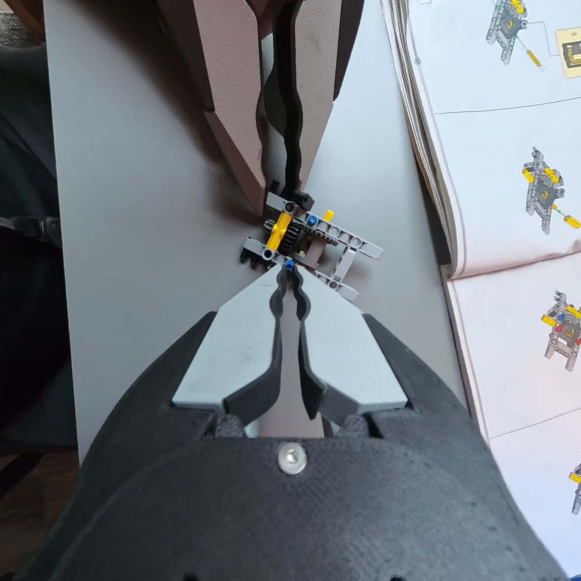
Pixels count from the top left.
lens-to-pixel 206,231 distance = 17.1 centimeters.
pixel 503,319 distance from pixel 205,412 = 22.7 centimeters.
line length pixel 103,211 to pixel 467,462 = 21.8 centimeters.
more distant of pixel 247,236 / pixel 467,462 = Pixel 247,236.
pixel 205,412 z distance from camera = 6.2 centimeters.
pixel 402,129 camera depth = 18.4 centimeters.
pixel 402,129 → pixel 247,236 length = 14.3 centimeters.
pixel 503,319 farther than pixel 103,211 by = 2.6 centimeters.
